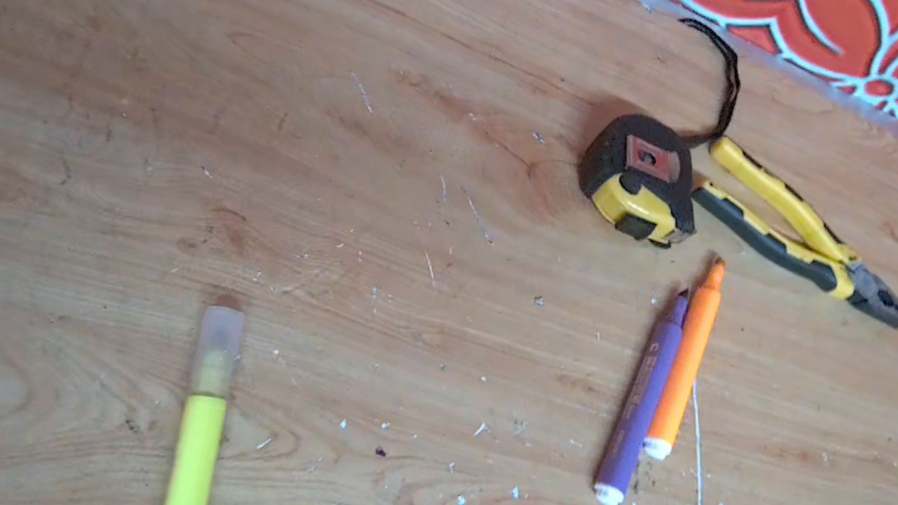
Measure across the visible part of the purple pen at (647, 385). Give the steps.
True size ≈ 12.1 cm
Edges: (604, 504), (682, 292)
Apparent size = √((682 - 604)² + (504 - 292)²) = 226 px
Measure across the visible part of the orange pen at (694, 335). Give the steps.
True size ≈ 12.1 cm
Edges: (654, 457), (720, 260)
Apparent size = √((720 - 654)² + (457 - 260)²) = 208 px
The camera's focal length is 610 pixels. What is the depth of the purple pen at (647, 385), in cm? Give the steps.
Depth = focal length · true size / apparent size = 610 · 12.1 / 226 = 32.7 cm
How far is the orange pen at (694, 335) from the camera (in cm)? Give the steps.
Depth = focal length · true size / apparent size = 610 · 12.1 / 208 = 35.5 cm
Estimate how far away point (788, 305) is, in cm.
39.8
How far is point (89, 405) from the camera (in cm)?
24.5
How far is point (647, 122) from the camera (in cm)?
35.7
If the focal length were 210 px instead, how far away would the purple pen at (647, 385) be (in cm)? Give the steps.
Depth = focal length · true size / apparent size = 210 · 12.1 / 226 = 11.2 cm
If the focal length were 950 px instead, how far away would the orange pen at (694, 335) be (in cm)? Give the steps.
Depth = focal length · true size / apparent size = 950 · 12.1 / 208 = 55.3 cm
